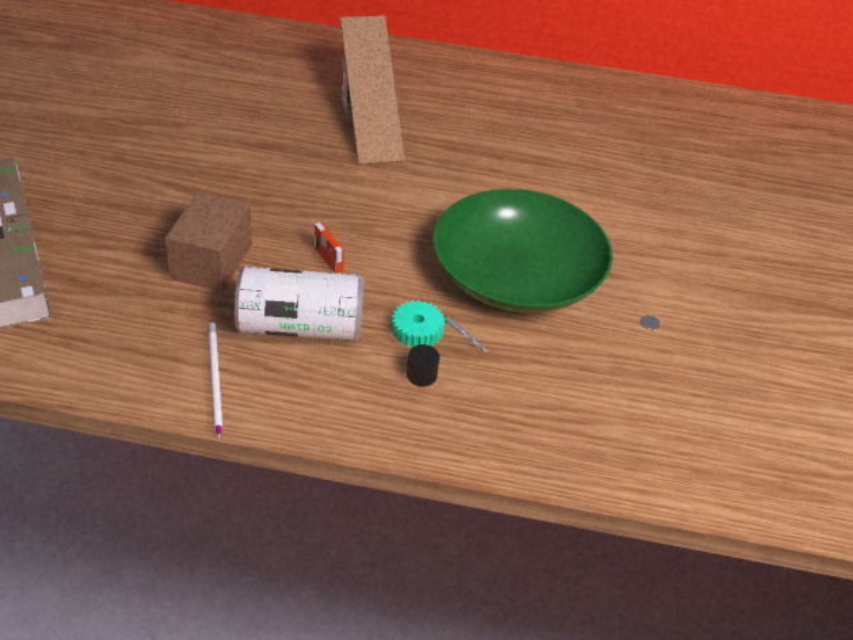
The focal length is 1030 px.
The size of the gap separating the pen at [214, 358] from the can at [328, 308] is 2 centimeters.
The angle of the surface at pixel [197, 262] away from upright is 0 degrees.
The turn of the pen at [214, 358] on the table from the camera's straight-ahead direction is 15 degrees.
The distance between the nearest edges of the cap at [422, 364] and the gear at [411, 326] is 2 centimeters.
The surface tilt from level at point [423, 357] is 0 degrees.
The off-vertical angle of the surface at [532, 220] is 50 degrees.
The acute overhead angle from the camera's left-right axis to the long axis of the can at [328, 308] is 1 degree.
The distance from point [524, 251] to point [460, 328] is 15 centimeters.
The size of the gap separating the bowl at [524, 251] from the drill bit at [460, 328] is 3 centimeters.
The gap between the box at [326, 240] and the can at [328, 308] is 5 centimeters.
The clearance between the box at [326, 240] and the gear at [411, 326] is 8 centimeters.
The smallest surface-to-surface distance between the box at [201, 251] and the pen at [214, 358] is 5 centimeters.
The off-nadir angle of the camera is 46 degrees.
